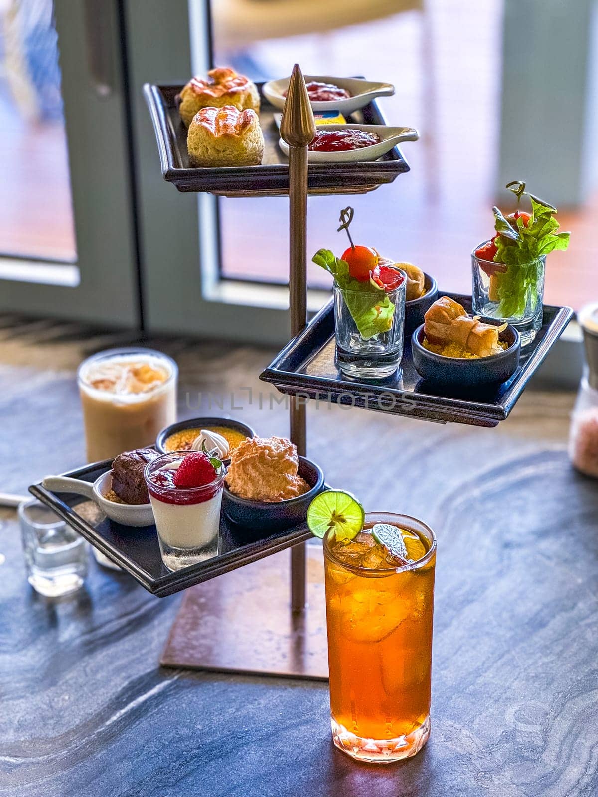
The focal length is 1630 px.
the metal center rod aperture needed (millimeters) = 10
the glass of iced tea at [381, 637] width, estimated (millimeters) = 63
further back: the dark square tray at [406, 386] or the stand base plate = stand base plate
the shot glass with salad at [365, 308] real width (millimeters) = 41
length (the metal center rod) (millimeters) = 339
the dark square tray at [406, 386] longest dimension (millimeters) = 161
